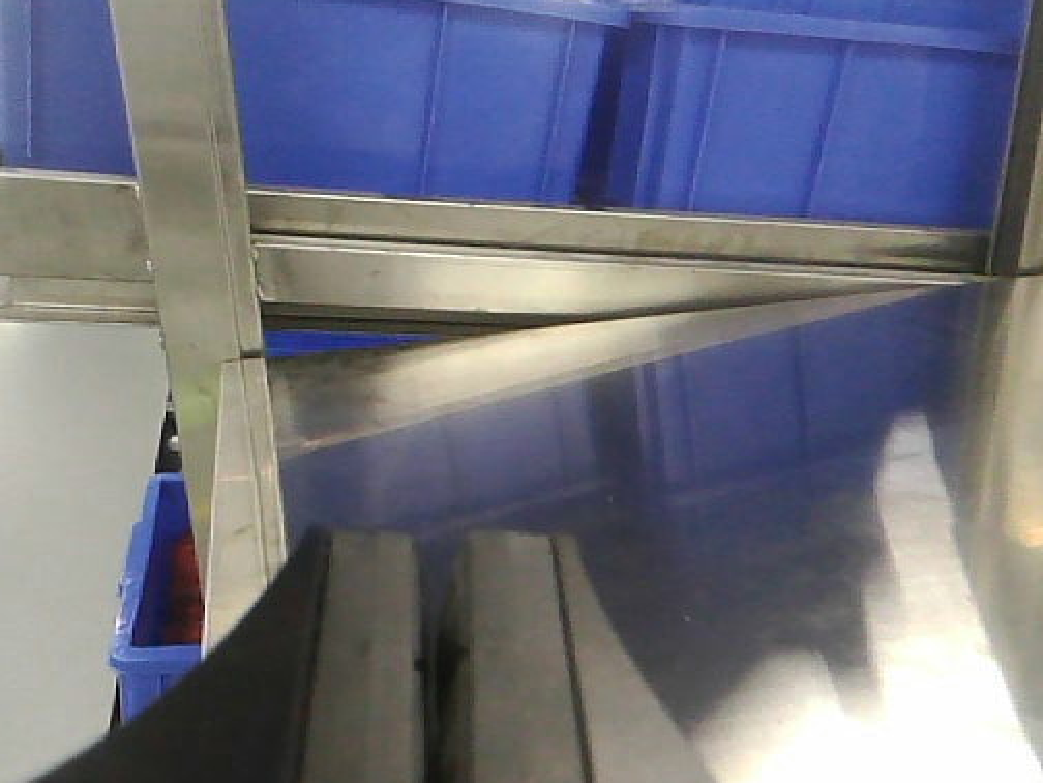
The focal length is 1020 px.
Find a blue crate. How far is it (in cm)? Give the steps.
Location: (754, 112)
Edges: (804, 215), (821, 19)
Apparent size = √((821 - 804)² + (215 - 19)²) = 197 px
True size ≈ 14.0 cm
Depth = focal length · true size / apparent size = 1020 · 14.0 / 197 = 72.5 cm
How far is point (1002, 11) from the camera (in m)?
0.746
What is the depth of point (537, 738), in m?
0.078
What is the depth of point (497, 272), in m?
0.685
